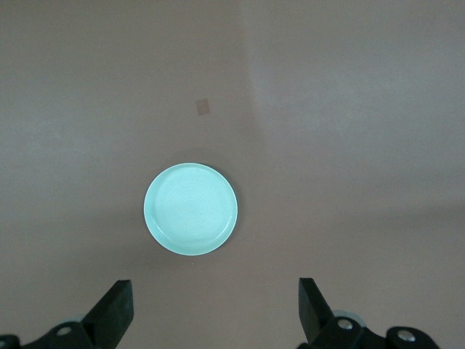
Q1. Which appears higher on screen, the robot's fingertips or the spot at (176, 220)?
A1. the spot at (176, 220)

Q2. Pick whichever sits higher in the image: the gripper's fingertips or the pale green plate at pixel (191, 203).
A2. the pale green plate at pixel (191, 203)

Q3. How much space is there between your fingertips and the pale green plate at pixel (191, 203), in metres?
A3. 0.411 metres

